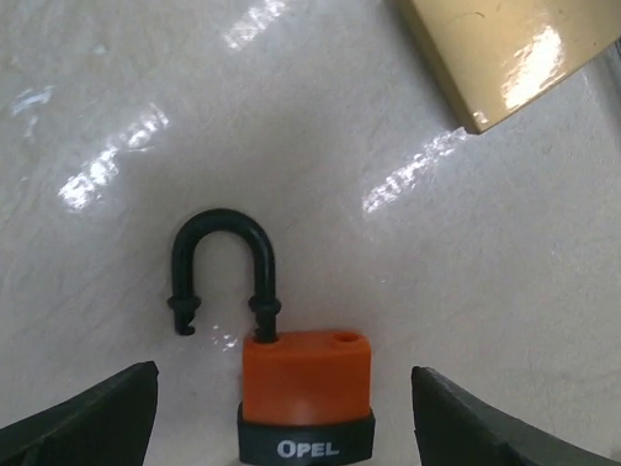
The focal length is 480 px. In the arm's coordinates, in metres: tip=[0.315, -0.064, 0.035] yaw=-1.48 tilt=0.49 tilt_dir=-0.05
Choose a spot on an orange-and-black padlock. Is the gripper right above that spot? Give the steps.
Orange-and-black padlock: pixel (306, 414)
Where the gripper would land: (282, 372)
Offset right in the image ≈ 0.007 m
Offset up in the image ≈ -0.015 m
Image right, in the arm's axes = (cos(yaw), sin(yaw)) = (cos(-1.48), sin(-1.48)) = (0.091, -0.996)
Image up, in the arm's axes = (-sin(yaw), cos(yaw)) = (0.996, 0.091)
Move = offset right * image right + offset up * image up = 0.007 * (0.091, -0.996) + (-0.015) * (0.996, 0.091) = (-0.014, -0.008) m
New position = tip + move = (0.315, -0.064) + (-0.014, -0.008) = (0.301, -0.072) m
Distance to move = sqrt((-0.014)^2 + (-0.008)^2) = 0.016 m
Lined up (within 0.02 m)? 0.016 < 0.02, so yes
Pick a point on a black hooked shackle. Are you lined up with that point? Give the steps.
Black hooked shackle: pixel (221, 218)
Where the gripper would land: (282, 372)
Offset right in the image ≈ -0.018 m
Offset up in the image ≈ 0.046 m
Image right, in the arm's axes = (cos(yaw), sin(yaw)) = (cos(-1.48), sin(-1.48)) = (0.091, -0.996)
Image up, in the arm's axes = (-sin(yaw), cos(yaw)) = (0.996, 0.091)
Move = offset right * image right + offset up * image up = -0.018 * (0.091, -0.996) + 0.046 * (0.996, 0.091) = (0.044, 0.022) m
New position = tip + move = (0.315, -0.064) + (0.044, 0.022) = (0.359, -0.042) m
Distance to move = sqrt(0.044^2 + 0.022^2) = 0.049 m
Lined up (within 0.02 m)? 0.049 >= 0.02, so no
